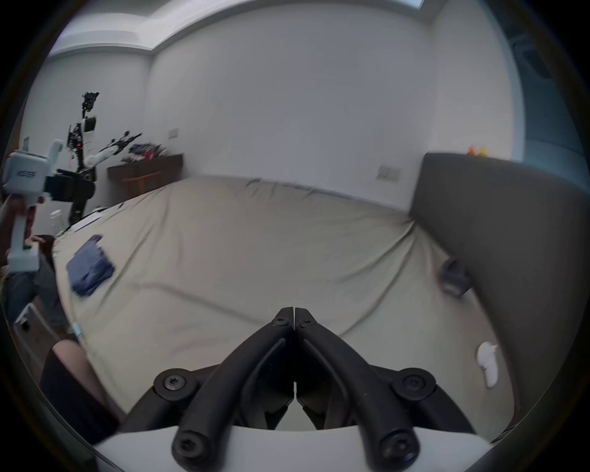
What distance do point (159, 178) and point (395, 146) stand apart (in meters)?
2.202

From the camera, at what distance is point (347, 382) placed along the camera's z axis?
0.143 feet

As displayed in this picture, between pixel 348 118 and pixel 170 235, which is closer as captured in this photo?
pixel 170 235

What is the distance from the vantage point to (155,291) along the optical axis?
31.8 cm

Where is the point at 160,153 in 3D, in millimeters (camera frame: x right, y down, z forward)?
(-1460, -895, 1382)

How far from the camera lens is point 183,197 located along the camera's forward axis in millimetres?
916

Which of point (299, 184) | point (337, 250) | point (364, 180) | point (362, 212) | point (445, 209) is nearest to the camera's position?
point (337, 250)

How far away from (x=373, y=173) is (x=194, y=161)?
5.679 feet

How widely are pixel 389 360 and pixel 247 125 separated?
1664 millimetres

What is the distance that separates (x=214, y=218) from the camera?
0.699m

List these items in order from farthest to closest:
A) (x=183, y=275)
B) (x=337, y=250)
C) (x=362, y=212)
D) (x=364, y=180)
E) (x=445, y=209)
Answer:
(x=364, y=180), (x=362, y=212), (x=445, y=209), (x=337, y=250), (x=183, y=275)

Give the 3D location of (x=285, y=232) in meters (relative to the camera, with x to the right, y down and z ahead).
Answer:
(-0.034, -0.014, 0.660)

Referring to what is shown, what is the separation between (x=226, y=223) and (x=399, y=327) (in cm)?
67.4

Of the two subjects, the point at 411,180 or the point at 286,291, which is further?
the point at 411,180

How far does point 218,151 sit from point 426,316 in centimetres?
182.6

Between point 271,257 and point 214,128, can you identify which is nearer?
point 271,257

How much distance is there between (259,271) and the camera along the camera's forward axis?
1.468 feet

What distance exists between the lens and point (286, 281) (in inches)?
16.76

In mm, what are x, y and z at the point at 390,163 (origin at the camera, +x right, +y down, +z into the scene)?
(716, -549, 1115)

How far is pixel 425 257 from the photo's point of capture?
0.602m

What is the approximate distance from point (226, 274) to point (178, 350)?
22.8 cm

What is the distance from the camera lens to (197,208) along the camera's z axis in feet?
2.588

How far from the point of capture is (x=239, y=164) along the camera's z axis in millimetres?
1433
